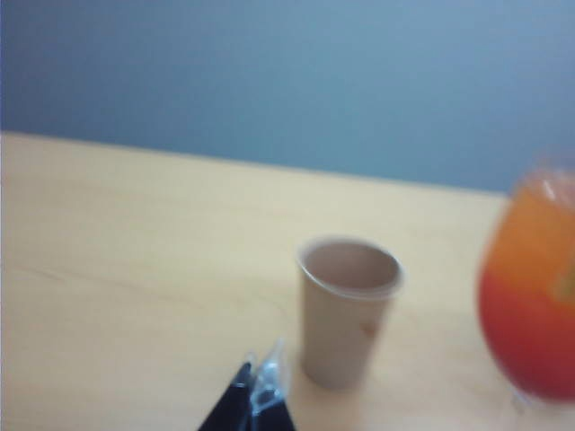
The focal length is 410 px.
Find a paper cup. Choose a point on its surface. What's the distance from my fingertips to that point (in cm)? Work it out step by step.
Where the fingertips would meet: pixel (255, 380), depth ≈ 9.5 cm
Paper cup: pixel (349, 311), depth ≈ 26.1 cm
Forward = object depth - fingertip depth = 26.1 - 9.5 = 16.6 cm
Right of the fingertips ≈ 4.4 cm
Down from the fingertips ≈ 2.3 cm
Distance = √(forward² + right² + down²) = √(16.6² + 4.4² + 2.3²) = 17.3 cm
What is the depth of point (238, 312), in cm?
37.2
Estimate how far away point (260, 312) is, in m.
0.375
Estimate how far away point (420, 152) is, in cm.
71.6
